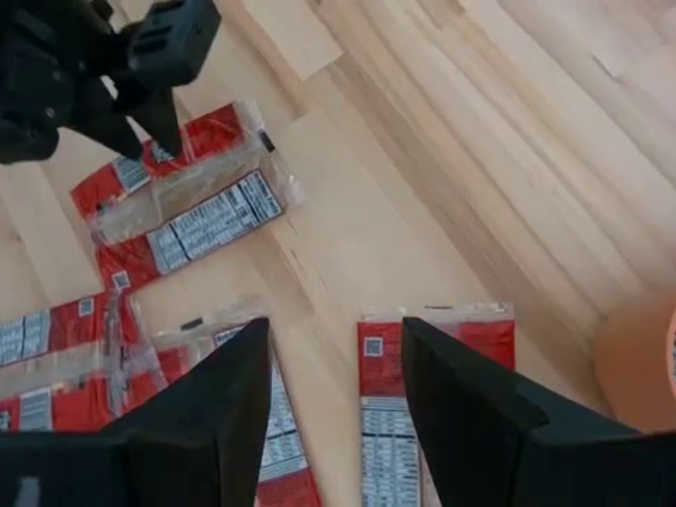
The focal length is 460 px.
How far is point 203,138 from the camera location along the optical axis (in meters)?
0.373

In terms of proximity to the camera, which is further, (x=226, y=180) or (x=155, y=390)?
(x=226, y=180)

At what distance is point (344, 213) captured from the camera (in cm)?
35.4

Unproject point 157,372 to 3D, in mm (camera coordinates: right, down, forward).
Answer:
(-135, 89, 327)

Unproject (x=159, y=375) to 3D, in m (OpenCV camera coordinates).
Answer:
(-0.132, 0.090, 0.326)

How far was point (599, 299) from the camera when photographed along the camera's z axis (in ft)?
1.080

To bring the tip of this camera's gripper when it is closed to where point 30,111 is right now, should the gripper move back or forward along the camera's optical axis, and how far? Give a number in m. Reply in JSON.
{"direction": "forward", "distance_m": 0.094}

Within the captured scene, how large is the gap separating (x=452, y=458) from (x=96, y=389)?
12.06 inches

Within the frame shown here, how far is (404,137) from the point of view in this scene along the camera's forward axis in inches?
14.22

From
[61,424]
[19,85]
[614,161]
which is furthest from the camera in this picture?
[614,161]

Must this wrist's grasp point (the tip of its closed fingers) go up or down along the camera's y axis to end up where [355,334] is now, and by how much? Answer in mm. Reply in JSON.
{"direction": "down", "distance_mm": 40}

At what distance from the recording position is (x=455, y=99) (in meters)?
0.364

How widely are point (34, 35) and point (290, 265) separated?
213 mm

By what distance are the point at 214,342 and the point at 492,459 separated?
28.7 cm

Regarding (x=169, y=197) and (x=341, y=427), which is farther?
(x=169, y=197)

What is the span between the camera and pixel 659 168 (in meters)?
0.343

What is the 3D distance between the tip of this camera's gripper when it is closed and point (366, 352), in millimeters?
223

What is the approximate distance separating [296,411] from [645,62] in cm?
36.3

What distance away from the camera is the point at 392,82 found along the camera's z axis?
371mm

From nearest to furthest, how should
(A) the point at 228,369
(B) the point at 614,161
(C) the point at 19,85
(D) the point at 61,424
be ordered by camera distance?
1. (A) the point at 228,369
2. (C) the point at 19,85
3. (D) the point at 61,424
4. (B) the point at 614,161

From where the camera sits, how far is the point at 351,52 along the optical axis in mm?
378

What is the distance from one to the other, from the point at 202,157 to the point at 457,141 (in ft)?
0.664

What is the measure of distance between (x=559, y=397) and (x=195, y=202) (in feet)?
1.084

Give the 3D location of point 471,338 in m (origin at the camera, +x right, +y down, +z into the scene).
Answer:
(0.091, 0.059, 0.323)

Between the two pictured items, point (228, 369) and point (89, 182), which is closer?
point (228, 369)

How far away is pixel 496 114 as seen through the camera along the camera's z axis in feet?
1.178

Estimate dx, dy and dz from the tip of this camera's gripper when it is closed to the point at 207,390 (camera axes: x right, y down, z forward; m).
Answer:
(-0.020, 0.001, -0.042)
